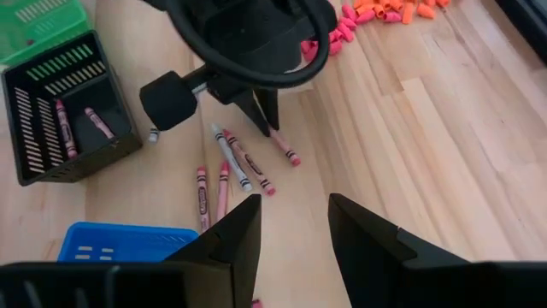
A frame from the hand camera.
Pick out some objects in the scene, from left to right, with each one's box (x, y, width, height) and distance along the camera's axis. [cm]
- green plastic basket: [0, 0, 91, 66]; 40.2 cm
- black plastic basket: [3, 31, 139, 155]; 34.0 cm
- blue plastic basket: [58, 222, 140, 40]; 23.5 cm
- white crayon: [211, 123, 41, 69]; 28.2 cm
- pink eraser cap: [356, 9, 19, 16]; 34.8 cm

